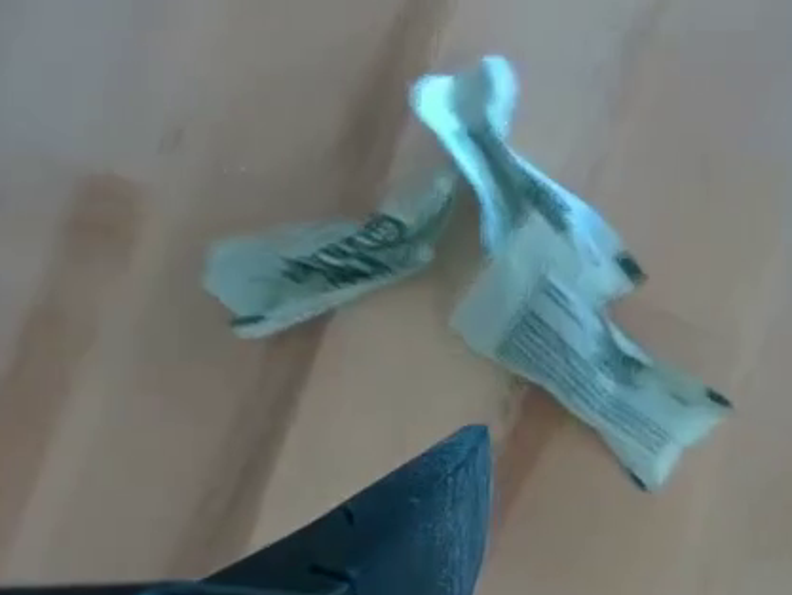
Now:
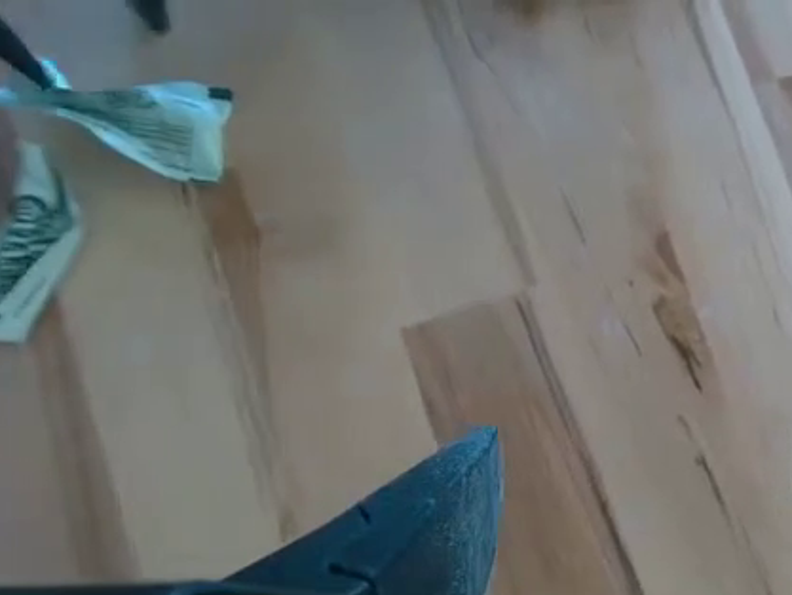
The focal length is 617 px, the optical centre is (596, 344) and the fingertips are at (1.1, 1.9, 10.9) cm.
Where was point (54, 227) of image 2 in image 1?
[391, 254]
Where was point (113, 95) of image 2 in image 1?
[535, 191]
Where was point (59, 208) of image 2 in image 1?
[410, 241]
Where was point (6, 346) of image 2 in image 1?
[246, 342]
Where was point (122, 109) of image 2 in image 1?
[529, 206]
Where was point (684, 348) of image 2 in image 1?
out of view
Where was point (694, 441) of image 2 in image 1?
out of view
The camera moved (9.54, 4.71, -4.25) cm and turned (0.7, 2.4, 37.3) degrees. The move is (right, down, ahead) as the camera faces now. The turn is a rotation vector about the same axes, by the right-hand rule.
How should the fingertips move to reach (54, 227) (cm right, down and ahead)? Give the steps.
Match in image 1: (391, 254)
Lens distortion: small
With the camera's turn undone = (391, 254) rotated by (-0.7, -2.4, -37.3) degrees = (353, 413)
Disparity in x = 353 − 54 = 299 px
Pixels from centre = 353 − 596 = -243 px
Depth = (focal length × move right − pixels from centre × move ahead) ÷ disparity = (617 × 9.54 − (-243) × (-4.25)) ÷ 299 = (5886.18 − 1032.75) ÷ 299 = 4853.43 ÷ 299 = 16.2 cm
Right of the camera ≈ -14.5 cm
Down from the camera ≈ -3.1 cm
Offset = (right, down, depth) − fingertips = (-14.5, -3.1, 16.2) − (1.1, 1.9, 10.9) = (-15.6, -5.0, 5.3) cm
Between the fingers? no
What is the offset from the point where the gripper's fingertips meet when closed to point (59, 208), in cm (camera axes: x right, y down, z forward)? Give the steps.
Match in image 1: (410, 241)
Lens distortion: small
With the camera's turn undone = (410, 241) rotated by (-0.7, -2.4, -37.3) degrees = (361, 390)
Disparity in x = 361 − 59 = 302 px
Pixels from centre = 361 − 596 = -235 px
Depth = (focal length × move right − pixels from centre × move ahead) ÷ disparity = (617 × 9.54 − (-235) × (-4.25)) ÷ 302 = (5886.18 − 998.75) ÷ 302 = 4887.43 ÷ 302 = 16.2 cm
Right of the camera ≈ -14.3 cm
Down from the camera ≈ -3.6 cm
Offset = (right, down, depth) − fingertips = (-14.3, -3.6, 16.2) − (1.1, 1.9, 10.9) = (-15.4, -5.5, 5.3) cm
Between the fingers? no
